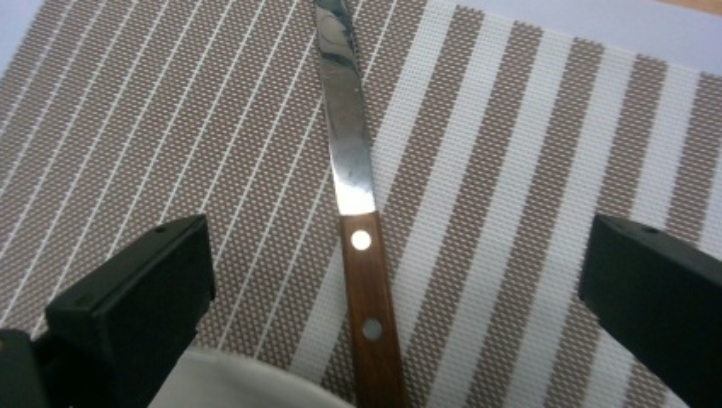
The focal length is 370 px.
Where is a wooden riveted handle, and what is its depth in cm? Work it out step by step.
Position in the image: (375, 335)
Endpoints: (350, 313), (392, 309)
Size in the image = √((392 − 350)² + (313 − 309)²) = 42 px
Physical size ≈ 1.3 cm
Distance = focal length × physical size / size in the image = 370 × 1.3 / 42 = 11.5 cm
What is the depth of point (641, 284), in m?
0.07
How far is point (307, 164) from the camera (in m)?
0.13
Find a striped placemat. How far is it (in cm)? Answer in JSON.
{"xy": [540, 128], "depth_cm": 13.0}
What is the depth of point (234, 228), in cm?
13.1
